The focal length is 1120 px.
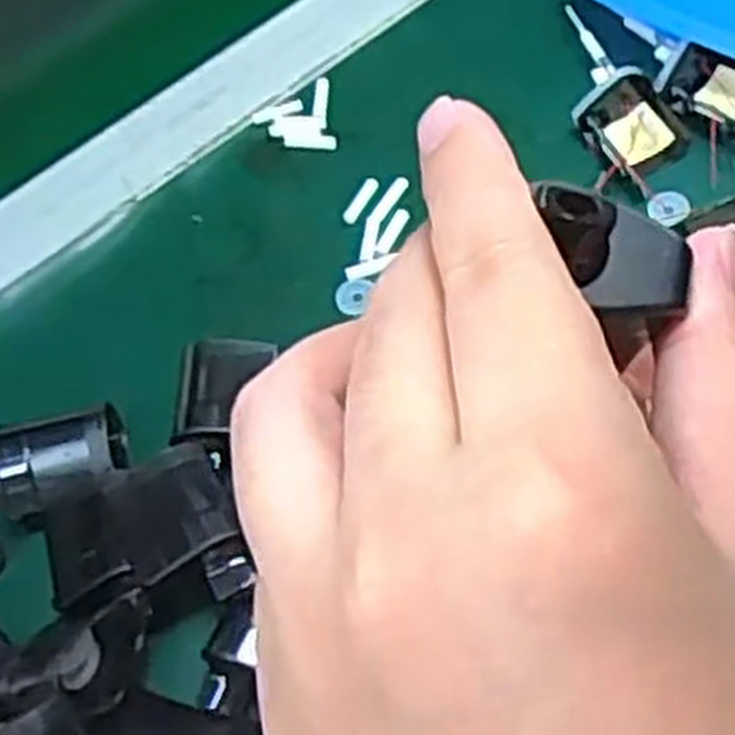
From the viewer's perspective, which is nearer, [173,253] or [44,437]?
[44,437]

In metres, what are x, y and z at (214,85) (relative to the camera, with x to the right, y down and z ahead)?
(-0.069, -0.132, 0.539)

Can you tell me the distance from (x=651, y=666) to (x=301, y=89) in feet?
1.408

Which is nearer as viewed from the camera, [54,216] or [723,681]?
[723,681]

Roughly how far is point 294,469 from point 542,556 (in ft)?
0.174

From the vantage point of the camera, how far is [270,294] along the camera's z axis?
0.475 meters

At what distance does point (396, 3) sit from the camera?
551 millimetres

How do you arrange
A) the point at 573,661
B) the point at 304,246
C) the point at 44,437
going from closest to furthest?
the point at 573,661, the point at 44,437, the point at 304,246

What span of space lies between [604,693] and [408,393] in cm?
5.2

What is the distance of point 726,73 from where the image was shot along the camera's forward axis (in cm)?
47.8

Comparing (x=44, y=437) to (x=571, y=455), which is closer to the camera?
(x=571, y=455)

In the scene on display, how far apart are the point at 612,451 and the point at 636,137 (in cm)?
36.0

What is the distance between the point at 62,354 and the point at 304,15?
8.17 inches

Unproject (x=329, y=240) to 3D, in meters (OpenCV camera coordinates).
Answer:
(-0.015, -0.054, 0.485)

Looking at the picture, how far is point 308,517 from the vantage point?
0.174 m

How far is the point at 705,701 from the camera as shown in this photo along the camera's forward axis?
144 mm

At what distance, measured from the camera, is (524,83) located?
50.5 cm

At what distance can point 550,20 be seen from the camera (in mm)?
531

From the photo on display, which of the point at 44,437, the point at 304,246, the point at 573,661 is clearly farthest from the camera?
the point at 304,246

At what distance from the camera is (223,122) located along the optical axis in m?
0.531

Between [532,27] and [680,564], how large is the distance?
432 mm

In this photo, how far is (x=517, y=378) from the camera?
0.506ft

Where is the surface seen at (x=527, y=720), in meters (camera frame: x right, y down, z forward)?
(0.021, 0.046, 0.144)
